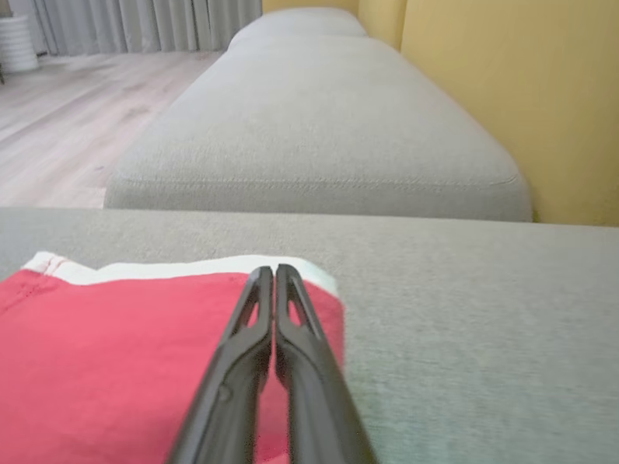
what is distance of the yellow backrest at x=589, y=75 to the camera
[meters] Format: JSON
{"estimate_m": 0.446}
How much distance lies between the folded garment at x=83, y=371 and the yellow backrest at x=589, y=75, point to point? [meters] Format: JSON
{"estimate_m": 0.545}
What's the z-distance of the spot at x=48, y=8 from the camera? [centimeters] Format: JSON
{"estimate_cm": 302.9}
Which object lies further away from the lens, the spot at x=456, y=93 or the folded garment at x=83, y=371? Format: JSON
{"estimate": "spot at x=456, y=93"}
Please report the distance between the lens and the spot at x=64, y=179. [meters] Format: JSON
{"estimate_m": 1.196}
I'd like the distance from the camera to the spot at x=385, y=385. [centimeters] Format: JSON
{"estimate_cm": 17.2}
